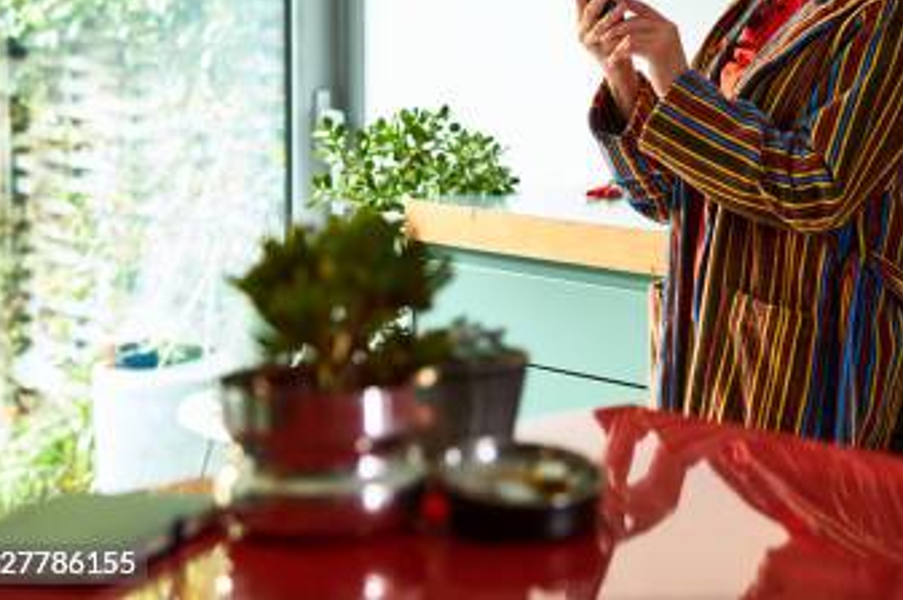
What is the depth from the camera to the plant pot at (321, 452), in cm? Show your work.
Edge pixels: (222, 470), (428, 470)
Real size across the line of sight ≈ 12.8 cm
Size in the image = 428 − 222 = 206 px
Focal length ≈ 2110 px
Distance from the camera = focal length × real size ÷ size in the image = 2110 × 12.8 ÷ 206 = 131.1 cm
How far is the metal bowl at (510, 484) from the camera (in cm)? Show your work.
Edge pixels: (436, 486), (604, 486)
Real size across the line of sight ≈ 10.9 cm
Size in the image = 604 − 436 = 168 px
Distance from the camera = focal length × real size ÷ size in the image = 2110 × 10.9 ÷ 168 = 136.9 cm
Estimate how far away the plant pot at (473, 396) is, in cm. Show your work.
Edge pixels: (418, 394), (527, 373)
Real size across the line of sight ≈ 7.2 cm
Size in the image = √((527 − 418)² + (394 − 373)²) = 111 px
Distance from the camera = focal length × real size ÷ size in the image = 2110 × 7.2 ÷ 111 = 136.9 cm
